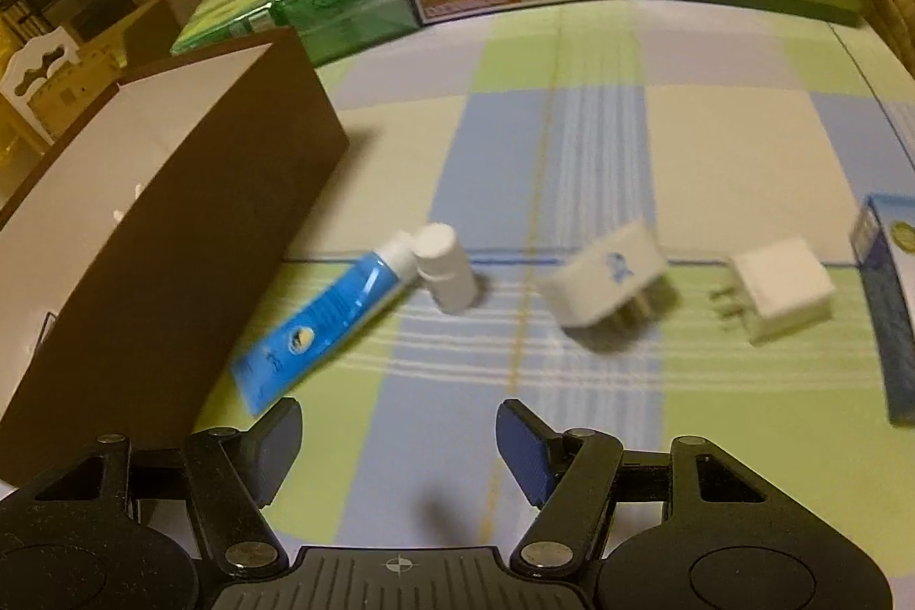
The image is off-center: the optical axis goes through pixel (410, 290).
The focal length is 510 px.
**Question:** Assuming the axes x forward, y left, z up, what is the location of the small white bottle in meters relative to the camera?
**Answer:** (0.259, -0.023, 0.008)

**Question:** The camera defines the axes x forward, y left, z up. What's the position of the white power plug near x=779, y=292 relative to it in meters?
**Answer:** (0.193, -0.182, -0.003)

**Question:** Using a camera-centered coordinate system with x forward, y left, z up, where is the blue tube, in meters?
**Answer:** (0.294, 0.053, -0.028)

